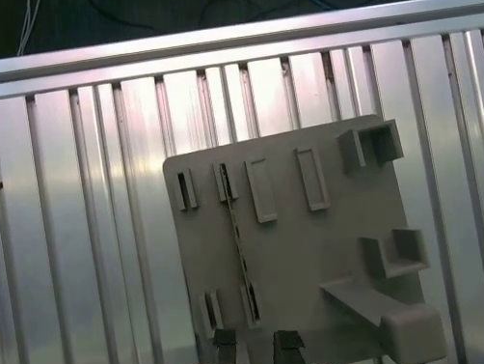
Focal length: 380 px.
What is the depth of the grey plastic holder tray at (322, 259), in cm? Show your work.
Actual span ≈ 20.2 cm
Edges: (187, 282), (421, 234)
Apparent span = √((421 - 187)² + (282 - 234)²) = 239 px
Depth = focal length · actual span / apparent span = 380 · 20.2 / 239 = 32.1 cm
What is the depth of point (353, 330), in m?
0.343
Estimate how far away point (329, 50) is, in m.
0.360
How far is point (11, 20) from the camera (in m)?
1.174
